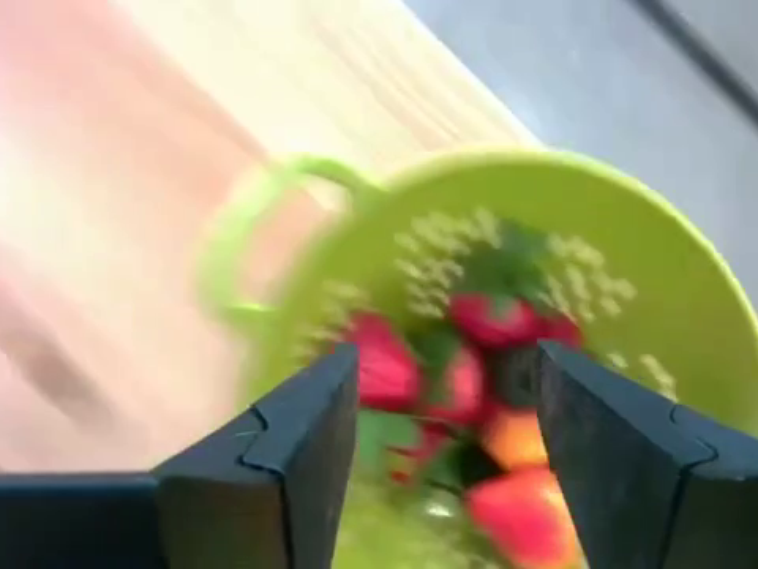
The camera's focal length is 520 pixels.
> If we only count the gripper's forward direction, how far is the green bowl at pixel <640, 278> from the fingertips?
2.6 inches
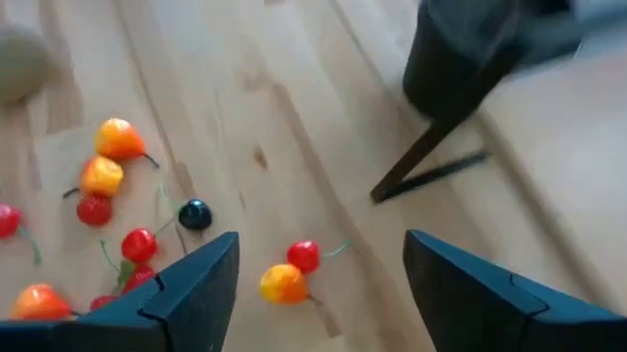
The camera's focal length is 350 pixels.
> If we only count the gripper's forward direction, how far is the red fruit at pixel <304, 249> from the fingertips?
5.1 inches
